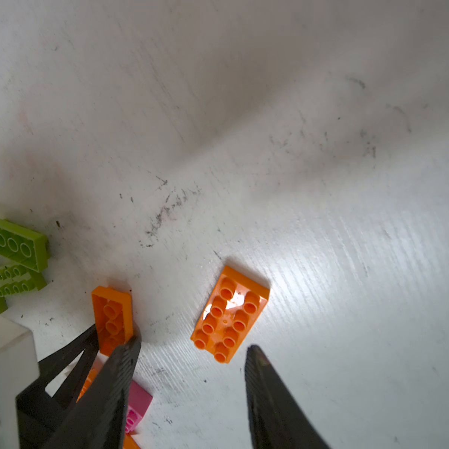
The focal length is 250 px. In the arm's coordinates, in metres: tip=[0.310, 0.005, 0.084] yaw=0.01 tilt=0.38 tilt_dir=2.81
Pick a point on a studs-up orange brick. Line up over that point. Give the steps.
Studs-up orange brick: at (238, 301)
Going straight down, the gripper lands at: (230, 266)
Error right in the image ≈ 0.007 m
Error up in the image ≈ -0.020 m
Image right, in the arm's axes = (cos(yaw), sin(yaw)) = (cos(0.01), sin(0.01)) = (1.000, 0.010)
Image up, in the arm's axes = (-sin(yaw), cos(yaw)) = (-0.010, 1.000)
Move = error right × image right + error up × image up = 0.007 × (1.000, 0.010) + (-0.020) × (-0.010, 1.000) = (0.007, -0.020) m
Target = tip + move = (0.310, 0.005) + (0.007, -0.020) = (0.317, -0.015) m
Length of the move = √(0.007² + (-0.020)²) = 0.021 m
Lined up before moving (within 0.02 m)? 0.021 ≥ 0.02, so no
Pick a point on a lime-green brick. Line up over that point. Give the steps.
Lime-green brick: at (15, 242)
Going straight down, the gripper lands at: (230, 266)
Error right in the image ≈ -0.186 m
Error up in the image ≈ -0.011 m, after correcting for the viewing angle (in raw pixels, the point is above the landing spot)
Image right, in the arm's axes = (cos(yaw), sin(yaw)) = (cos(0.01), sin(0.01)) = (1.000, 0.010)
Image up, in the arm's axes = (-sin(yaw), cos(yaw)) = (-0.010, 1.000)
Move = error right × image right + error up × image up = -0.186 × (1.000, 0.010) + (-0.011) × (-0.010, 1.000) = (-0.186, -0.013) m
Target = tip + move = (0.310, 0.005) + (-0.186, -0.013) = (0.124, -0.008) m
Length of the move = √((-0.186)² + (-0.013)²) = 0.186 m
Lined up before moving (within 0.02 m)? 0.186 ≥ 0.02, so no
